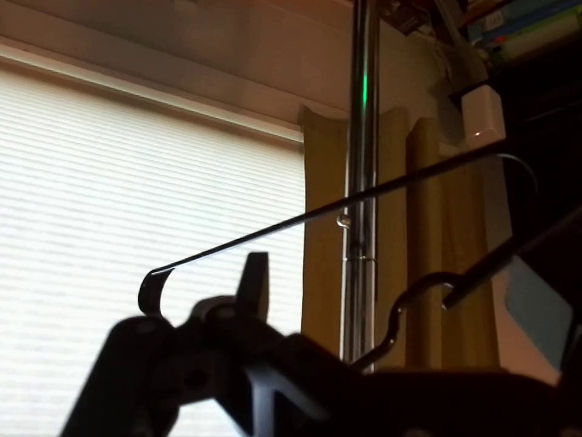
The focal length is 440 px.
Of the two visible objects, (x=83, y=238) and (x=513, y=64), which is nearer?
(x=83, y=238)

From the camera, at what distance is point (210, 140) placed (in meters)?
1.265

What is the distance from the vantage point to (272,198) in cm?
127.3

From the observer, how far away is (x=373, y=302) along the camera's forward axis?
31.3cm

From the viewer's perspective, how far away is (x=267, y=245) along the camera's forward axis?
3.911ft

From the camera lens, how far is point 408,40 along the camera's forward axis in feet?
6.247

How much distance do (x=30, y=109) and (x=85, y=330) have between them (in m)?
0.542

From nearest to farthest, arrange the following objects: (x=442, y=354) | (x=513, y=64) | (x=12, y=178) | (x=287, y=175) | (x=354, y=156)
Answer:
(x=354, y=156), (x=12, y=178), (x=442, y=354), (x=287, y=175), (x=513, y=64)

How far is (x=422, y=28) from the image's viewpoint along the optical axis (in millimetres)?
1893

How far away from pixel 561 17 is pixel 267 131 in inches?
38.93

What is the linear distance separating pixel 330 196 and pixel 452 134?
2.450 ft

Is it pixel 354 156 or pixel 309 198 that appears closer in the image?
pixel 354 156

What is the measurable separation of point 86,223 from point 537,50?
147.6 cm

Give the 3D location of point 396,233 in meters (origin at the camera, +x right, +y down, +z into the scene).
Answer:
(0.277, 0.040, 1.154)

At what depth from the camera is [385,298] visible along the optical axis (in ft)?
3.574

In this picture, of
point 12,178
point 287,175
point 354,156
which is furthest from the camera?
point 287,175

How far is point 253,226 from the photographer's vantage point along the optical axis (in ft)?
3.990

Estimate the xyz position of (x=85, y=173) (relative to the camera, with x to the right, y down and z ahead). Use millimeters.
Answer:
(-491, -108, 1082)

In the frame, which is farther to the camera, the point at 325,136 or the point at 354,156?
the point at 325,136

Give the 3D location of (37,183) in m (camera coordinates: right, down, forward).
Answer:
(-0.573, -0.079, 1.028)

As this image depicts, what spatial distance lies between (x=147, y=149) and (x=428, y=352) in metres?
0.883

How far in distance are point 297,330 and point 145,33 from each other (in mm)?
969

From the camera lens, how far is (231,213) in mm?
1206
